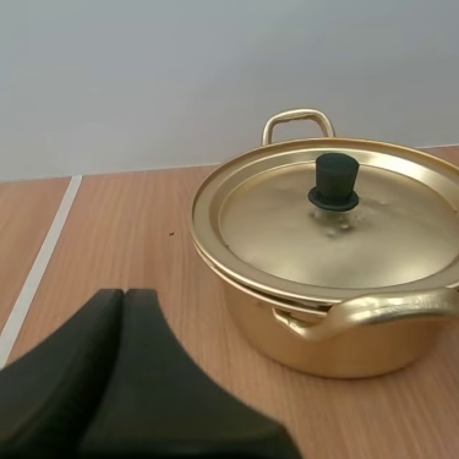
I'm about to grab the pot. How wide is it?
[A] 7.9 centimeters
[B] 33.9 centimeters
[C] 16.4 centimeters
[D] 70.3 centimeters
[C]
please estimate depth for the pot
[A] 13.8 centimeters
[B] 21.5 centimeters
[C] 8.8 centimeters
[B]
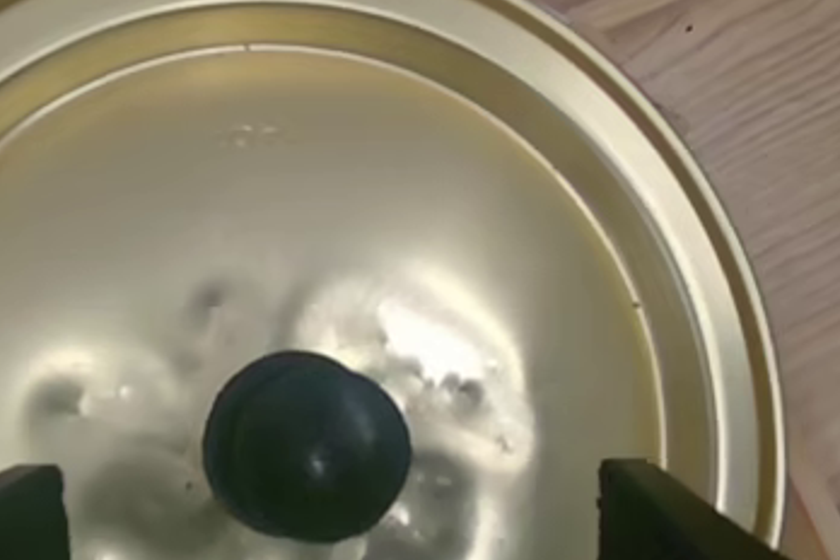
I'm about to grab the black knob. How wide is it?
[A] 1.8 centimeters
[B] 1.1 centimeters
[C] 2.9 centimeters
[C]
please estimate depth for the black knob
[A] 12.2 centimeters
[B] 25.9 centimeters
[A]
